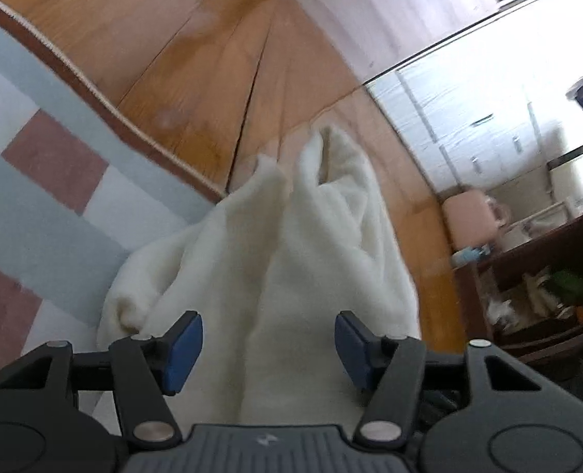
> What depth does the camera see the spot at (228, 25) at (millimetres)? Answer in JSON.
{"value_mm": 520}
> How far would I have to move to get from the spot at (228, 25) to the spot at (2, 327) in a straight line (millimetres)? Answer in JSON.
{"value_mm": 532}
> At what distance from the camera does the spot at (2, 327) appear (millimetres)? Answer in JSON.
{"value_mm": 140}
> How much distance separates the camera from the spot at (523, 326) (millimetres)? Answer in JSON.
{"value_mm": 1185}
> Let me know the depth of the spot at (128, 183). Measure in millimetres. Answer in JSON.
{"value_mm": 244}
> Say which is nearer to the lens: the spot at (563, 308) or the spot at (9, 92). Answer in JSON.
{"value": "spot at (9, 92)"}
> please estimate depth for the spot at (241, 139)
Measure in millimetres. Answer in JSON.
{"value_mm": 411}
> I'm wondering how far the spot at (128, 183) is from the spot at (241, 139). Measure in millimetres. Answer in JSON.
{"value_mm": 191}
